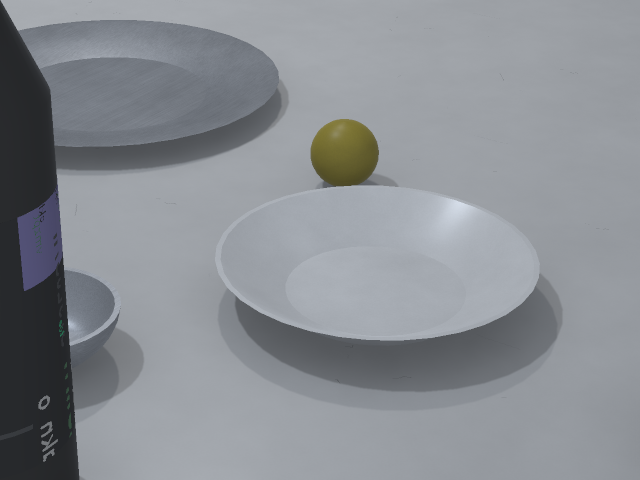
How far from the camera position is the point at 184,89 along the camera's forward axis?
1.013 m

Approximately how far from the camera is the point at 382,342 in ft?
2.304

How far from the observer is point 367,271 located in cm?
77.9

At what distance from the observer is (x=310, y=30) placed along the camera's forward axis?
1.144 meters

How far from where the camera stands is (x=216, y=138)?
94.7 cm

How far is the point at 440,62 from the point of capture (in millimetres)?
1084

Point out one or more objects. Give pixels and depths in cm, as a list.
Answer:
- plate [377,263]: 78.7 cm

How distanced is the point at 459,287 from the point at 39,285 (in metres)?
0.298

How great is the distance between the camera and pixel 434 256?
79.5 centimetres

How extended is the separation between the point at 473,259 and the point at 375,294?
64mm

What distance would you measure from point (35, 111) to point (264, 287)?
0.268 metres

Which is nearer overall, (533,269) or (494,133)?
(533,269)

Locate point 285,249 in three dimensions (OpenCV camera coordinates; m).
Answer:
(-0.019, 0.005, 0.789)

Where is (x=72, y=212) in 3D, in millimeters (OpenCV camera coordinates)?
(-149, -17, 845)

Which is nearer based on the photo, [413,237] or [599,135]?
[413,237]

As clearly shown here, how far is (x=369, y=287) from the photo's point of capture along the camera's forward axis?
2.504 ft

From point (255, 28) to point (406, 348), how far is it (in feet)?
1.624

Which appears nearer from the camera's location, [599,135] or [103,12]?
[599,135]
